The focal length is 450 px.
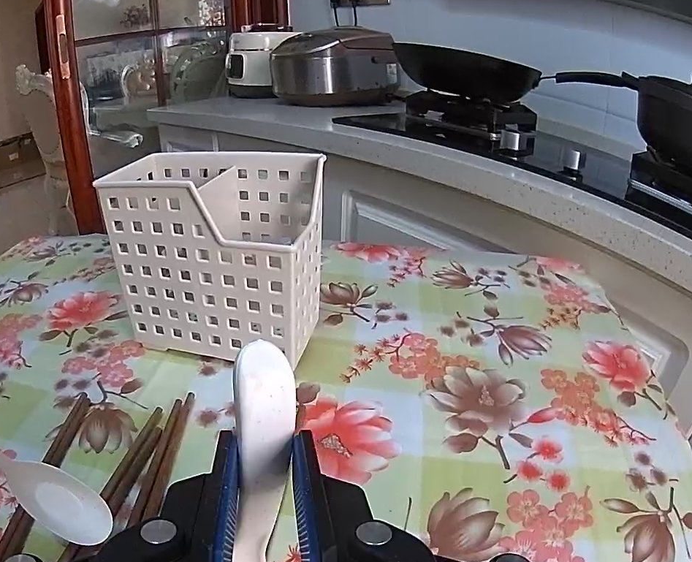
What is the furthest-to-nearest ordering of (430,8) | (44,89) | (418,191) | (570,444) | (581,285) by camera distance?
(44,89), (430,8), (418,191), (581,285), (570,444)

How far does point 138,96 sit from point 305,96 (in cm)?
70.5

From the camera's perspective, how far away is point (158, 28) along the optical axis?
1.327m

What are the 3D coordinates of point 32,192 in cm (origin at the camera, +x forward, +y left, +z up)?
(337.5, 281.2, 91.6)

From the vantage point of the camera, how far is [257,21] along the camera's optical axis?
1.514 meters

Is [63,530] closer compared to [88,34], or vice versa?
[63,530]

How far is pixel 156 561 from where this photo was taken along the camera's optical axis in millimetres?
58

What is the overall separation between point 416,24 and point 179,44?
33.28 inches

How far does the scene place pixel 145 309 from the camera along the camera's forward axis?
1.072 feet

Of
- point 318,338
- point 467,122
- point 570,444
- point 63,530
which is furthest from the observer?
point 467,122

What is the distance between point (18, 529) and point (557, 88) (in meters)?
1.237

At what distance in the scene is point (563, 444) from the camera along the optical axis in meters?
0.282

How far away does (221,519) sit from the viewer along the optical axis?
0.237 ft

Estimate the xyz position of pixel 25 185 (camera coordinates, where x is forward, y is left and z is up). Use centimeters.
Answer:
(361.1, 311.6, 106.6)

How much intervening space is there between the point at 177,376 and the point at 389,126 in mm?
620

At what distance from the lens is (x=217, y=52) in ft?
5.068

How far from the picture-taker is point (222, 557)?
0.063 metres

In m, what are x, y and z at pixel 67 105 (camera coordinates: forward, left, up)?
(1.156, 0.841, 0.591)

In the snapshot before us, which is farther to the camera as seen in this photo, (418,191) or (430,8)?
(430,8)

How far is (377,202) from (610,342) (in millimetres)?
463

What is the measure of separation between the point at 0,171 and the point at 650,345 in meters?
5.894

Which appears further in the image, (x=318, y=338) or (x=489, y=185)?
(x=489, y=185)

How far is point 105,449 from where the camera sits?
0.823 ft
